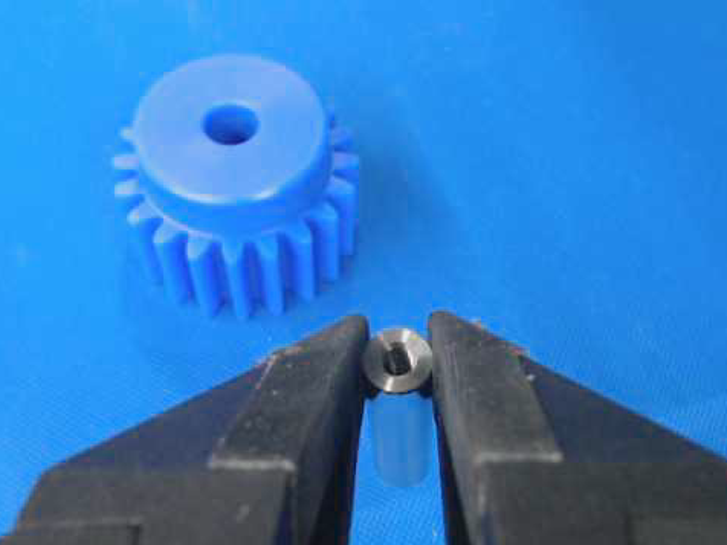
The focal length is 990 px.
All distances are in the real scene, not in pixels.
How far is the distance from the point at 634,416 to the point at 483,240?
0.183m

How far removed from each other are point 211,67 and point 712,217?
151 millimetres

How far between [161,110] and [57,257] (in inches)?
2.23

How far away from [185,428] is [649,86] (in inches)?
10.02

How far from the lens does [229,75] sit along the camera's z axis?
0.857ft

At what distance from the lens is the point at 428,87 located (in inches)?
12.55

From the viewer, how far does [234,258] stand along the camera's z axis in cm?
24.8

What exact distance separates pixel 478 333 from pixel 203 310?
139 mm

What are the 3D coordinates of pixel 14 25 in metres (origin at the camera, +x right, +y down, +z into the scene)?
(-0.113, -0.080, 0.330)

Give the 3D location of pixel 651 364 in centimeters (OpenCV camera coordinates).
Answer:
(7.8, 2.5, 26.4)

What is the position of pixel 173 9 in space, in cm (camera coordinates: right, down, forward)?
(-6.3, -8.7, 33.5)

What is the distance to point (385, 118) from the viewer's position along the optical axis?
31.1cm

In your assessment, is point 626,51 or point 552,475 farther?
point 626,51

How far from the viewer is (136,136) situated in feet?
0.817

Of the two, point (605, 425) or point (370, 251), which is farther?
point (370, 251)

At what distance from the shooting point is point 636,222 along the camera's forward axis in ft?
0.955

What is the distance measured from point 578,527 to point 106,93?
10.40 inches

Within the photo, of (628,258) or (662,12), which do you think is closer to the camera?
(628,258)

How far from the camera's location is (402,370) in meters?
0.150

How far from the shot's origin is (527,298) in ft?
0.905

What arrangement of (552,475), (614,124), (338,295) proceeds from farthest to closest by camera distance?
(614,124)
(338,295)
(552,475)

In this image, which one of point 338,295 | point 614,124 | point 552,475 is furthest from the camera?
point 614,124

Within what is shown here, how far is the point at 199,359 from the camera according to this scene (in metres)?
0.263
